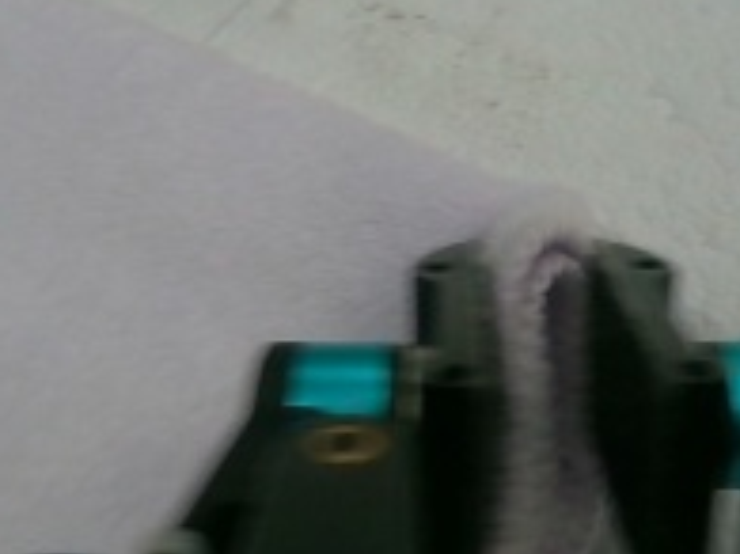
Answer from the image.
> Looking at this photo, what's the depth of pixel [669, 206]? A rough figure will do. Reply in plain English.
Along the camera's viewing axis, pixel [669, 206] is 12cm out.
> Say which is nearer to the lens: pixel [612, 149] or pixel [388, 369]. Reply in plain English.
Of pixel [612, 149] and pixel [388, 369], the shallower in depth is pixel [388, 369].
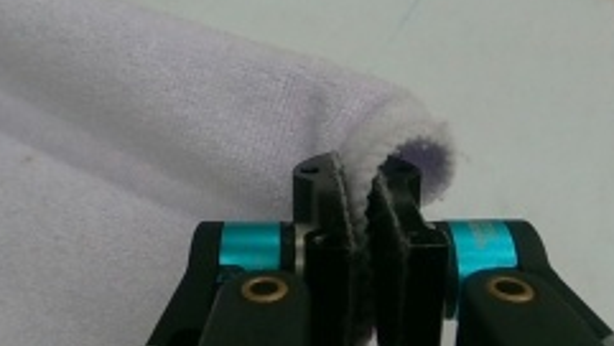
> Looking at this photo, what's the depth of pixel [352, 179]? A rough figure will do. Reply in plain English.
Along the camera's viewing axis, pixel [352, 179] is 10cm out.
> Say which is nearer to the lens: pixel [571, 3] or pixel [549, 337]. Reply in plain English.
Of pixel [571, 3] and pixel [549, 337], the shallower in depth is pixel [549, 337].
